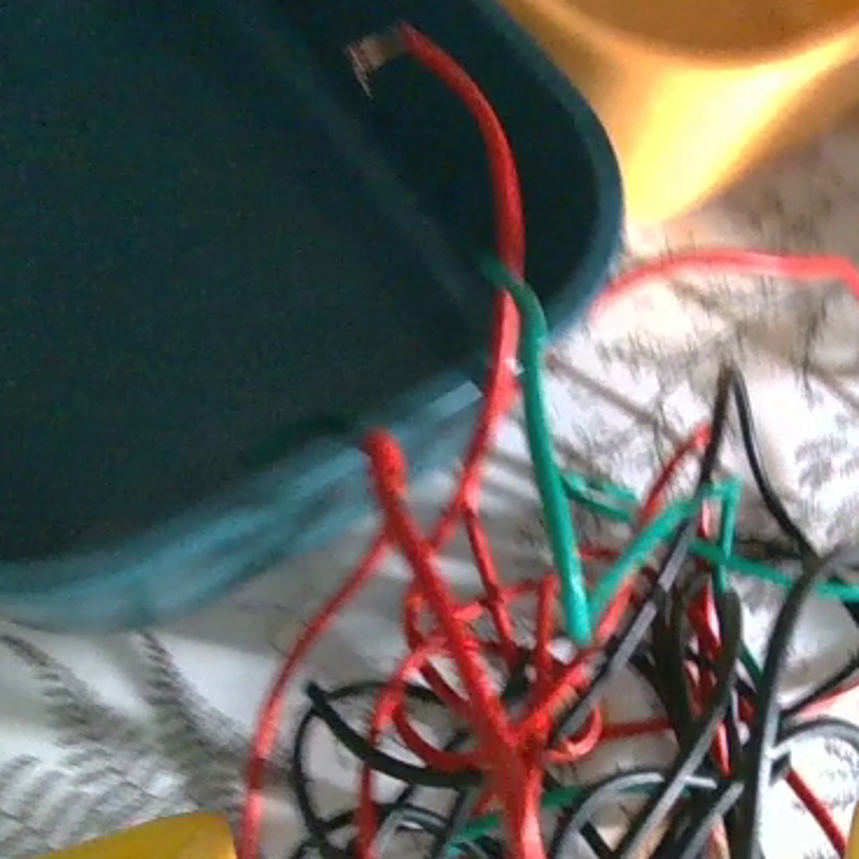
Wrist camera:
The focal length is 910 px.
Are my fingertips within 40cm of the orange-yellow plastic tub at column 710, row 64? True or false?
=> true
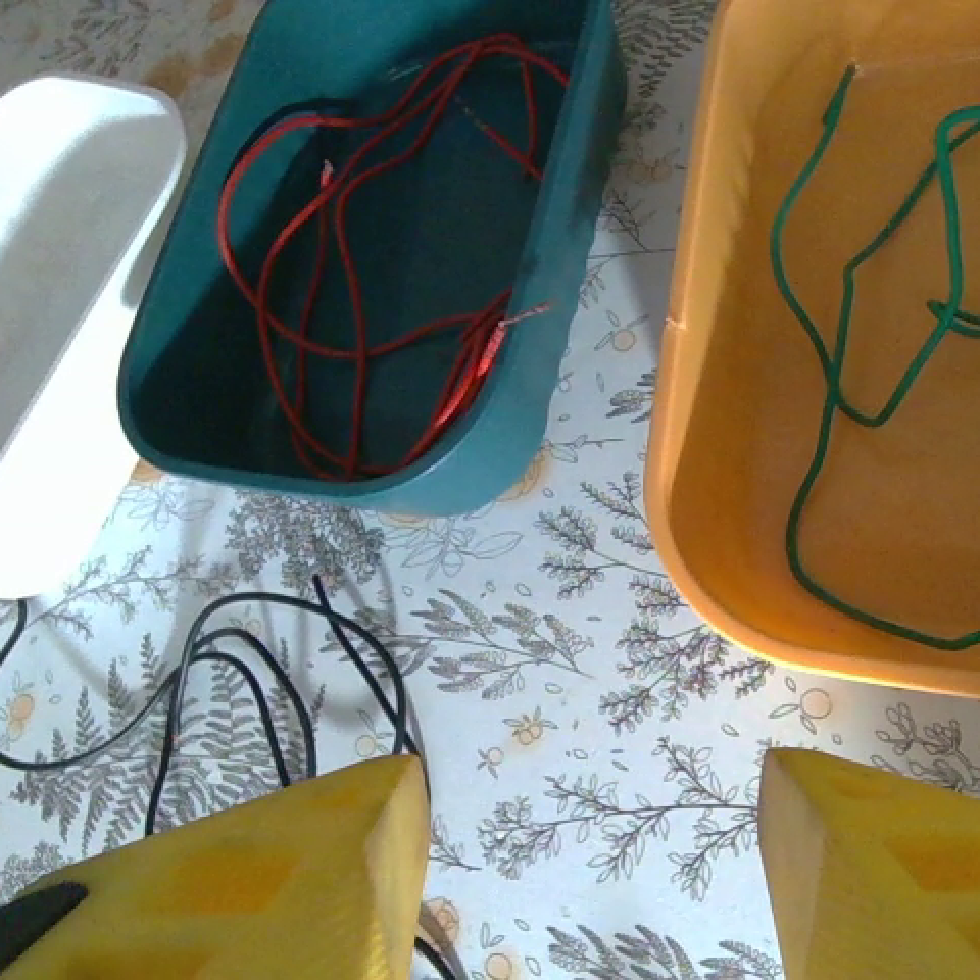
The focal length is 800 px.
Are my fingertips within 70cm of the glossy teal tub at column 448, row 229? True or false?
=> true
